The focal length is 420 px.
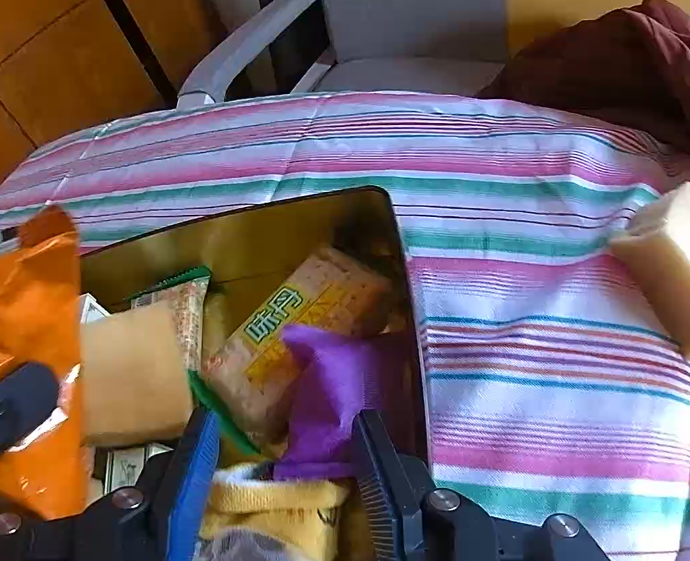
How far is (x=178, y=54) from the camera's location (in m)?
0.96

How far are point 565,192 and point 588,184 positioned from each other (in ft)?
0.07

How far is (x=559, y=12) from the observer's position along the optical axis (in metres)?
0.56

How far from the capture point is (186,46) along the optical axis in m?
0.98

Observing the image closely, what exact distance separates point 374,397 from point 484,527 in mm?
79

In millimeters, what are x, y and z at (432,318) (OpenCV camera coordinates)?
(43, 18, 199)

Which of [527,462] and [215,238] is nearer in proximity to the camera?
[527,462]

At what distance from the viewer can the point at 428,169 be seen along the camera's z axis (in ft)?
0.86

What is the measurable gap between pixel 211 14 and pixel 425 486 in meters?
1.36

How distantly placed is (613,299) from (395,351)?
0.382 ft

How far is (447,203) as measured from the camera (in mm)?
243

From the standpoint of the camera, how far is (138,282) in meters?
0.24

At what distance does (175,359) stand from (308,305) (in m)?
0.07

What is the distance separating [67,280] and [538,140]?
0.28 m

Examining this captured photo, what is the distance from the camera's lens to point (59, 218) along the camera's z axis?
0.369ft

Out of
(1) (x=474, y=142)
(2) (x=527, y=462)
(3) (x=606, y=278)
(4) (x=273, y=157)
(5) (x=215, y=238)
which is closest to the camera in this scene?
(2) (x=527, y=462)

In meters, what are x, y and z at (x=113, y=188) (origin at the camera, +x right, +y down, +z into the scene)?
(-0.225, -0.096, 0.361)

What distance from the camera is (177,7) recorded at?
3.007 ft

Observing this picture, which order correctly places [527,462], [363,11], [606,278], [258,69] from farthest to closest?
[258,69], [363,11], [606,278], [527,462]

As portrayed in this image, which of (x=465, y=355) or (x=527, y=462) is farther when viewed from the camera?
(x=465, y=355)

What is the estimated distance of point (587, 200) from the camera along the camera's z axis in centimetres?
21.9

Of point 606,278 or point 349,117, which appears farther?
point 349,117

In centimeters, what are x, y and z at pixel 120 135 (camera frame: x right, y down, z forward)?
(-26.7, -18.4, 43.5)
